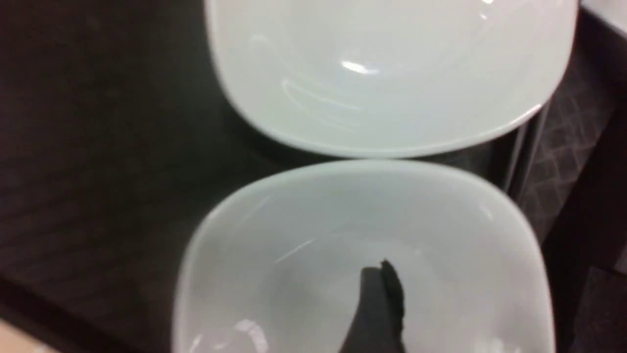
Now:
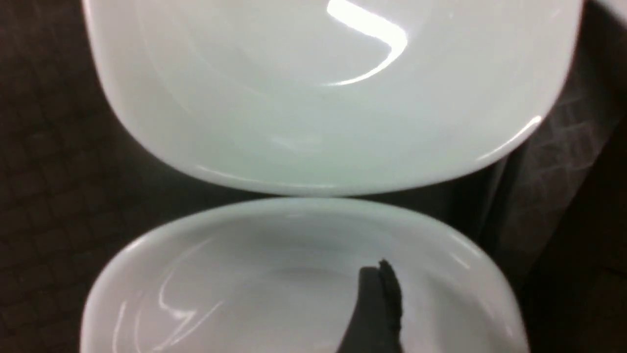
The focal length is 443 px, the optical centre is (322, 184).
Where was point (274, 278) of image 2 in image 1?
[331, 236]
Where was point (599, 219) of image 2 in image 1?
[603, 185]
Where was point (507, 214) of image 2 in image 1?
[525, 187]
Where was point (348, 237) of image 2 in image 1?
[396, 193]
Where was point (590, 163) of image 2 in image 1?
[594, 143]
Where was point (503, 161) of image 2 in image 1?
[521, 141]
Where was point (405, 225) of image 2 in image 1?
[444, 177]
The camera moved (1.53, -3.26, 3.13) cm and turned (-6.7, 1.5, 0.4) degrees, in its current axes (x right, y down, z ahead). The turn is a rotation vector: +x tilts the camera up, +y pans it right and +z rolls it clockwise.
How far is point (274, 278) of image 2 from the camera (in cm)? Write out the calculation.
In image 1: (331, 236)
Lens distortion: small
With the camera's turn undone = (331, 236) rotated by (6.7, -1.5, -0.4) degrees = (320, 184)
Shift in y = 184 - 278 = -94 px
Pixels from centre = 184 - 184 = 0 px
Depth = (focal length * move down - pixels from centre * move ahead) / shift = (443 * (-3.26) - 0 * 3.13) / (-94) = (-1444.18 - 0) / (-94) = -1444.18 / (-94) = 15.4 cm
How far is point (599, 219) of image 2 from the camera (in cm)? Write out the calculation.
In image 1: (603, 185)
Lens distortion: small
With the camera's turn undone = (603, 185) rotated by (6.7, -1.5, -0.4) degrees = (589, 131)
Shift in y = 131 - 219 = -88 px
Pixels from centre = 131 - 184 = -53 px
Depth = (focal length * move down - pixels from centre * move ahead) / shift = (443 * (-3.26) - (-53) * 3.13) / (-88) = (-1444.18 - (-165.89)) / (-88) = -1278.29 / (-88) = 14.5 cm
